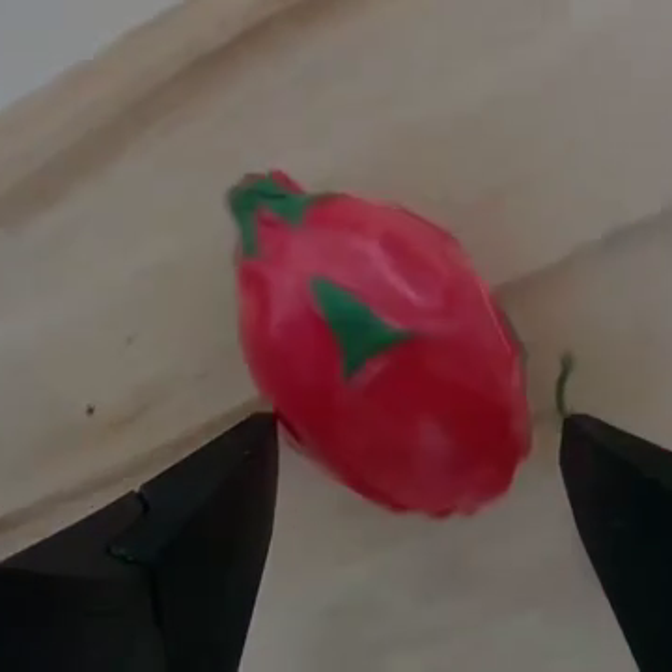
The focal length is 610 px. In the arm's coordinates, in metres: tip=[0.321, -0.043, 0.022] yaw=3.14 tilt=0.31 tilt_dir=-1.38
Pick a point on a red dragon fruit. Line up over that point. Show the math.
Red dragon fruit: pixel (385, 366)
Spot straight below the gripper: (422, 447)
Error right in the image ~ -0.006 m
Error up in the image ~ 0.016 m
Image right, in the arm's axes = (cos(yaw), sin(yaw)) = (cos(3.14), sin(3.14)) = (-1.000, 0.002)
Image up, in the arm's axes = (-sin(yaw), cos(yaw)) = (-0.002, -1.000)
Move = error right * image right + error up * image up = -0.006 * (-1.000, 0.002) + 0.016 * (-0.002, -1.000) = (0.006, -0.016) m
New position = tip + move = (0.321, -0.043) + (0.006, -0.016) = (0.327, -0.059) m
Distance to move = sqrt(0.006**2 + (-0.016)**2) = 0.017 m
Lined up already (within 0.02 m)? 0.017 < 0.02, so yes
